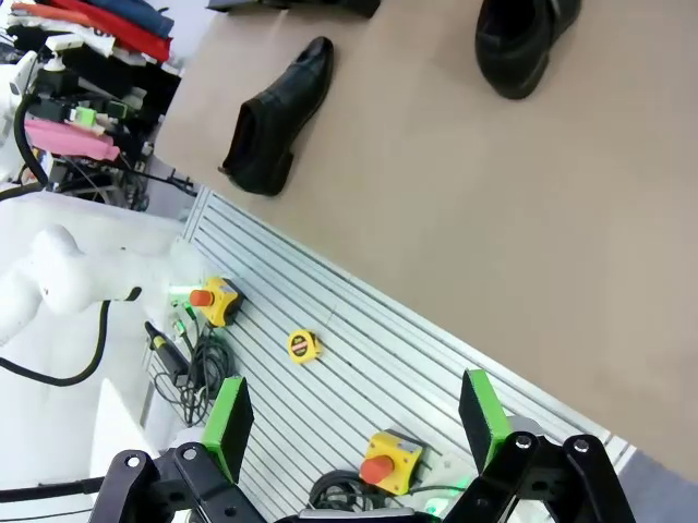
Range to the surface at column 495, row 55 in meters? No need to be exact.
It's about 0.3 m away.
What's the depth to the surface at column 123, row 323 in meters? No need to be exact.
1.9 m, roughly.
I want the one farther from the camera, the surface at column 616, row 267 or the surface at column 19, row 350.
The surface at column 19, row 350 is the more distant one.
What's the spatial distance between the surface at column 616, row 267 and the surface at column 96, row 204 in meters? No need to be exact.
About 2.2 m.
